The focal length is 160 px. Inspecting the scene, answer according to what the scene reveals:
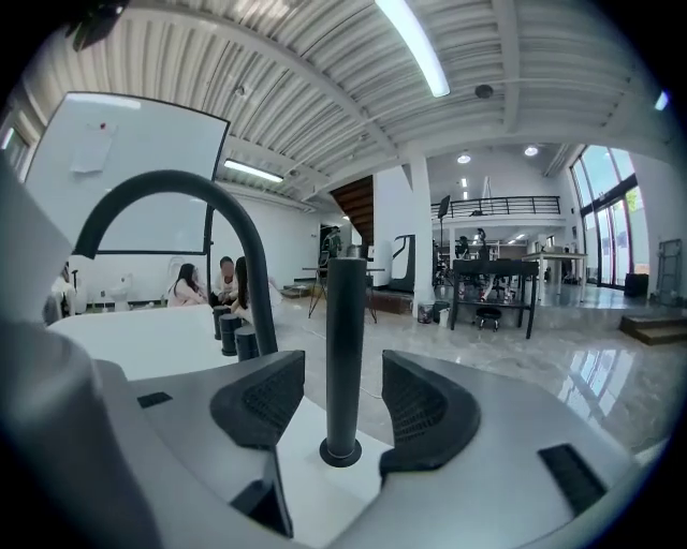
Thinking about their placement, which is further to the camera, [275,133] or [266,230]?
[266,230]

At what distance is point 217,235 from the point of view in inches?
128.33

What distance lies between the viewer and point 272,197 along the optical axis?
3870 millimetres

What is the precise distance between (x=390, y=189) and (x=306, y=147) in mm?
1914

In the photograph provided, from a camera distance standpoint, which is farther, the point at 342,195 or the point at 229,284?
the point at 342,195

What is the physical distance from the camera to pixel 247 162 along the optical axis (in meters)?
2.710

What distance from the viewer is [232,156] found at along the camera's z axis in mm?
2410

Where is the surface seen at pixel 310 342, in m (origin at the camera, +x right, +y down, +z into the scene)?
(-0.300, 0.746, 1.612)

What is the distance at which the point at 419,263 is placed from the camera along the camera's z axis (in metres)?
2.277

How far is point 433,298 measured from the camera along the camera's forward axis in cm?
203.0

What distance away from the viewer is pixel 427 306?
2004mm

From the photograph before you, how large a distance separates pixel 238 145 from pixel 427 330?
4023 mm

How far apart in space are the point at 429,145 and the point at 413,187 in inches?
30.00

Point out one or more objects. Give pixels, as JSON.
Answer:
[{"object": "black arched faucet", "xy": [162, 188]}]

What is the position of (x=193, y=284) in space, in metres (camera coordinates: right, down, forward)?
(-1.676, 0.148, 1.496)

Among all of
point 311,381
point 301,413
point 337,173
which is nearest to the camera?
point 301,413

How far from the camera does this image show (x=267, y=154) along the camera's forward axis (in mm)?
2479

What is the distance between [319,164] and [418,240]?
2538 millimetres
